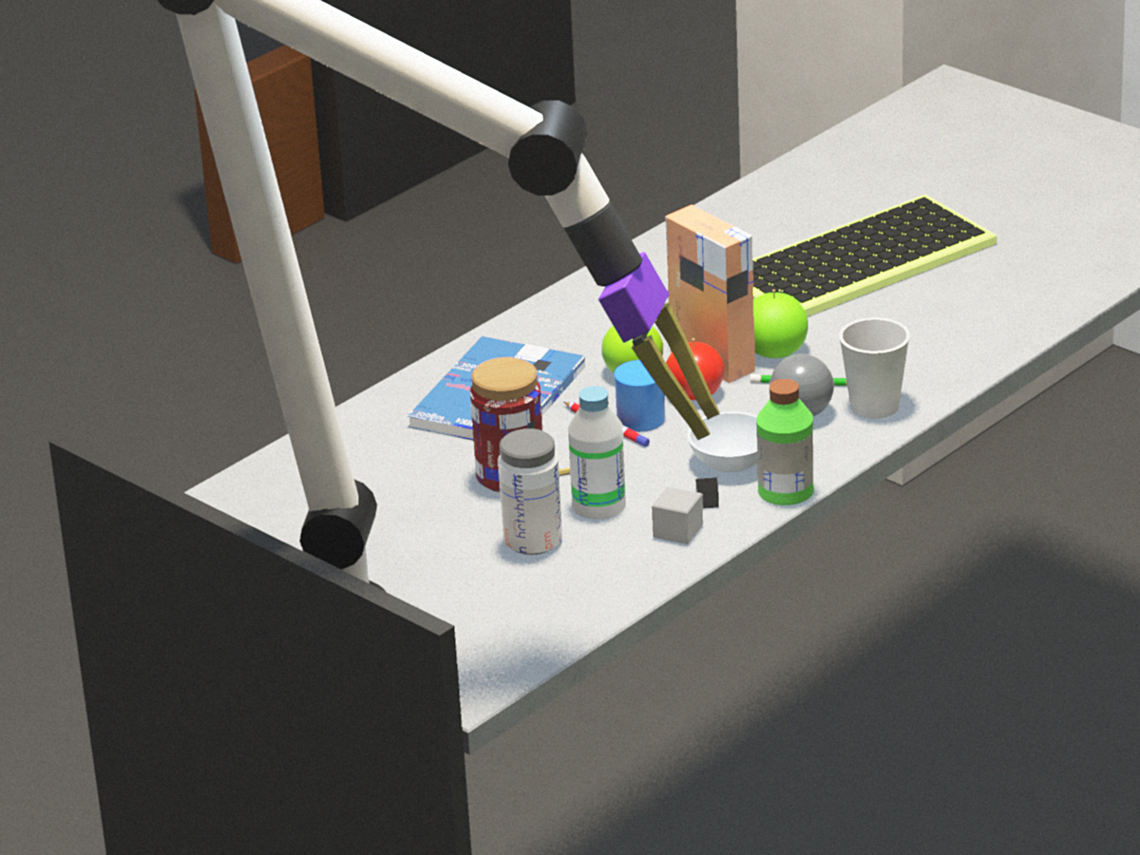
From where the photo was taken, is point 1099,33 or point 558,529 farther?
point 1099,33

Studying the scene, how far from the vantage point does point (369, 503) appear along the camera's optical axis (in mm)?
3557

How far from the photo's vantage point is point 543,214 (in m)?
6.266

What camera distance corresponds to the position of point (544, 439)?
12.072 feet

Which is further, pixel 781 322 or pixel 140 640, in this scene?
pixel 781 322

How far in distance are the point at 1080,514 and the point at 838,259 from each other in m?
1.320

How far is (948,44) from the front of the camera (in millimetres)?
5181

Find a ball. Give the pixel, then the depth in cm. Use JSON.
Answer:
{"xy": [807, 380], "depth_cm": 387.7}

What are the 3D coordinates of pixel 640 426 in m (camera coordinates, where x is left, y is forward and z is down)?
(-0.075, 3.907, -0.002)

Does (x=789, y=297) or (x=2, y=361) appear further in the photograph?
(x=2, y=361)

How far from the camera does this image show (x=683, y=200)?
6.284m

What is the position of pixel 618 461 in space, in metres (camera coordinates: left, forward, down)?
(-0.050, 3.746, 0.034)

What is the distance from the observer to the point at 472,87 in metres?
3.331

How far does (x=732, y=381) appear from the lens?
3.992 metres

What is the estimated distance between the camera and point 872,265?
417.0 cm

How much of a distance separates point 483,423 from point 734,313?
0.338 m

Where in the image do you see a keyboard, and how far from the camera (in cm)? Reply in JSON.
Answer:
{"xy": [868, 254], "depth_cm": 419.0}

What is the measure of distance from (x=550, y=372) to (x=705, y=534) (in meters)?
0.350

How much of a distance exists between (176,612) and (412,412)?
408mm
